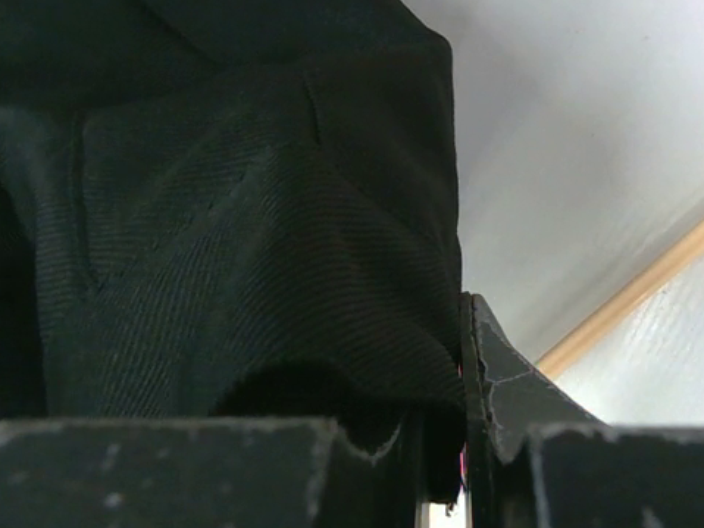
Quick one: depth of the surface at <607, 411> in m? The surface at <607, 411> sits about 0.242 meters away.
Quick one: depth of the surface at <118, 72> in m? The surface at <118, 72> sits about 0.245 meters away.
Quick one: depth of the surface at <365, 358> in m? The surface at <365, 358> sits about 0.097 meters away.
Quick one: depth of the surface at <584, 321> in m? The surface at <584, 321> sits about 0.241 meters away.
